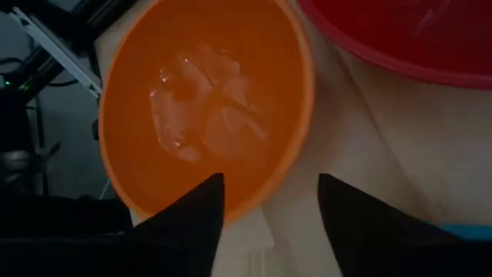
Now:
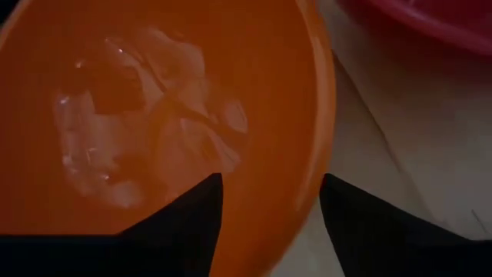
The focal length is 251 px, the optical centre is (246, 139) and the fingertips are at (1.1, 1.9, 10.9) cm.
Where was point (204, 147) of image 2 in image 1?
[236, 124]
